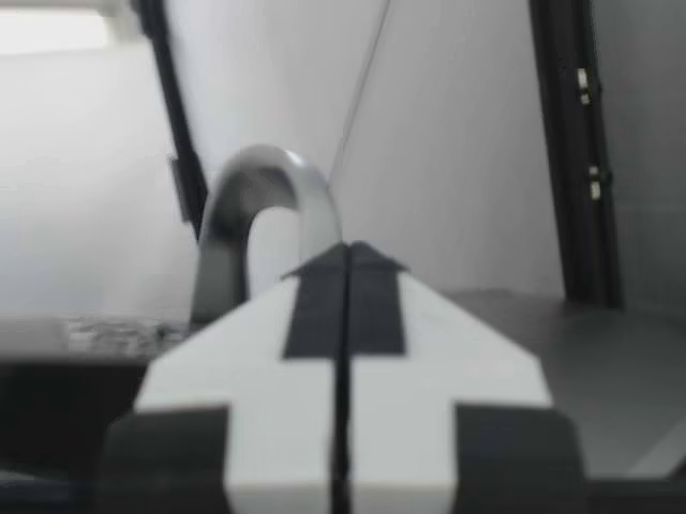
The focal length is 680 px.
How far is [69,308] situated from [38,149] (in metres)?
0.196

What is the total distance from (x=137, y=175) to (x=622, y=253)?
0.588 meters

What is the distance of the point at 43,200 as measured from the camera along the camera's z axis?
0.786 metres

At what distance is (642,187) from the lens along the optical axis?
31.1 cm

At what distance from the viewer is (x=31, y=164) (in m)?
0.770

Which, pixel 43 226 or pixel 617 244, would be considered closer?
pixel 617 244

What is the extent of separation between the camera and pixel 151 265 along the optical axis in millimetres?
818

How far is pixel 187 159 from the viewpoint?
0.721 metres

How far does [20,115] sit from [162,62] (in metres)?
0.194

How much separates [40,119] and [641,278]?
0.662 metres

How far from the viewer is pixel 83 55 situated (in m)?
0.730

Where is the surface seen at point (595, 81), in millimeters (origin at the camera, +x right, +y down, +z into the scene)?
(117, -85, 312)

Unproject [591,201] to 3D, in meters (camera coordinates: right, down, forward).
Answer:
(0.118, -0.031, 0.320)

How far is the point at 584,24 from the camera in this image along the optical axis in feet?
0.994

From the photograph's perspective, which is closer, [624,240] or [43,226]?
[624,240]

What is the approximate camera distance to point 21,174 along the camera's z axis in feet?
2.538

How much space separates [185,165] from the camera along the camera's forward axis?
2.373 feet

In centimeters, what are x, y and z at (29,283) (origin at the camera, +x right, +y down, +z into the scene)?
(-37.3, 1.9, 82.0)

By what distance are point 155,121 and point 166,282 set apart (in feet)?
0.636

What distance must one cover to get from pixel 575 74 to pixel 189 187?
500mm

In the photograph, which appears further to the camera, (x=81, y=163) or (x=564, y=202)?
(x=81, y=163)
